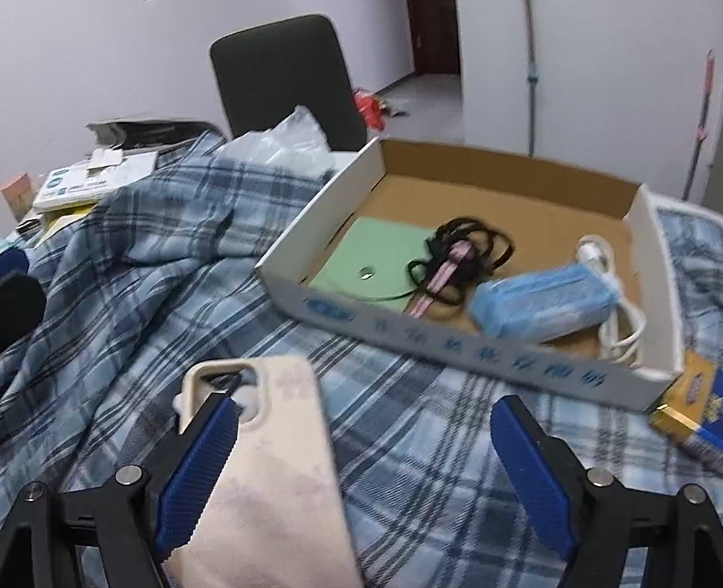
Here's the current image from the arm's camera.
The camera sees the smooth cream phone case seen at column 265, row 506 at a depth of 136 millimetres.
The camera sees the shallow cardboard box seen at column 461, row 354 at a depth of 186 millimetres.
The camera sees the rumpled blue plaid cotton shirt seen at column 440, row 474 at a depth of 157 millimetres.
The camera sees point column 387, row 200 at a depth of 315 millimetres.
The camera sees point column 90, row 415 at a depth of 191 millimetres.
The camera sees point column 440, row 167 at a depth of 314 millimetres.
